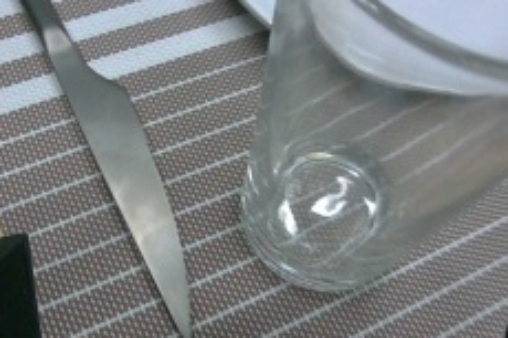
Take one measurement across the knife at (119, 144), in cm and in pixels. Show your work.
Real span: about 1.9 cm
Endpoints: (96, 156), (144, 133)
Span in the image = sqrt((144 - 96)^2 + (156 - 133)^2) = 53 px
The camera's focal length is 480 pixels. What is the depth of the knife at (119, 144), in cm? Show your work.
Distance from the camera = focal length * real span / span in the image = 480 * 1.9 / 53 = 17.2 cm
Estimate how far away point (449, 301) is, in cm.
16.7
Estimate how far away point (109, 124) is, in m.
0.18
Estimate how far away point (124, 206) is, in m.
0.17
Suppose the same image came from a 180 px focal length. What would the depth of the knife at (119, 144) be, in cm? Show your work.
Distance from the camera = focal length * real span / span in the image = 180 * 1.9 / 53 = 6.5 cm
